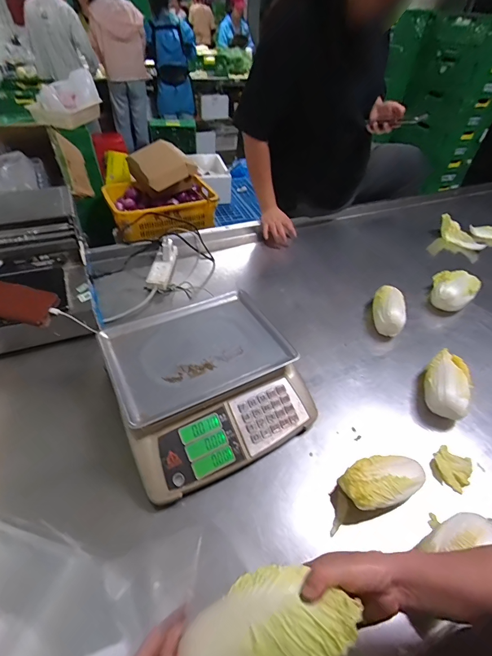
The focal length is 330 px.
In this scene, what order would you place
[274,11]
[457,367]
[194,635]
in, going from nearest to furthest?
1. [194,635]
2. [457,367]
3. [274,11]

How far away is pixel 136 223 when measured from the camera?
1.77 meters

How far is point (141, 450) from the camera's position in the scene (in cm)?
54.0

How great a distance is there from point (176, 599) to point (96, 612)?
4.30 inches

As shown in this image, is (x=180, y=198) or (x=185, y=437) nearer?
(x=185, y=437)

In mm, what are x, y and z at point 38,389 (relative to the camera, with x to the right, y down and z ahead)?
(-483, 144, 769)

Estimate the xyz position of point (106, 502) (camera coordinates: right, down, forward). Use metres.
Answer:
(-0.229, 0.287, 0.545)

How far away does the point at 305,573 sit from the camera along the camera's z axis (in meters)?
0.36

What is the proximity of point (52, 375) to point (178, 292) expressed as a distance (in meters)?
0.37

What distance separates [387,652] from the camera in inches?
17.22

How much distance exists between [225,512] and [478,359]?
71.6 centimetres

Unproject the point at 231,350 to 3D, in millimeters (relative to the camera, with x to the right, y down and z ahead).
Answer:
(-30, 46, 664)

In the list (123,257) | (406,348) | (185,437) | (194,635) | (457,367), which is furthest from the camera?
(123,257)

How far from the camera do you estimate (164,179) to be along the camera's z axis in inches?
73.33

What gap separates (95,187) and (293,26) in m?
1.31

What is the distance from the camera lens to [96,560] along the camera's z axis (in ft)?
1.60

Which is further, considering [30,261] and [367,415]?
[30,261]

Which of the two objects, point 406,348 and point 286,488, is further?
point 406,348

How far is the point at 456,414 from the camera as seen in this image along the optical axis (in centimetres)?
65.7

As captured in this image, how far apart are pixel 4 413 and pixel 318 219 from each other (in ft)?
3.67

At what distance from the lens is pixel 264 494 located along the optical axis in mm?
569

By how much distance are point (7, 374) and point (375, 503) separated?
2.577ft

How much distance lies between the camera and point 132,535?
1.682ft
